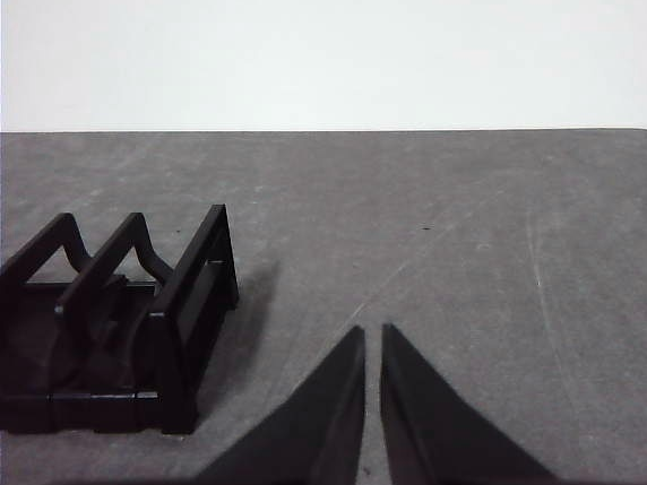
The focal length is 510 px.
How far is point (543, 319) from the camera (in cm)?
35.3
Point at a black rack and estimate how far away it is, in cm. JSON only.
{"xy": [104, 352], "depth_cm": 26.9}
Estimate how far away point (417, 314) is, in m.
0.36
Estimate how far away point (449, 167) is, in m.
0.60
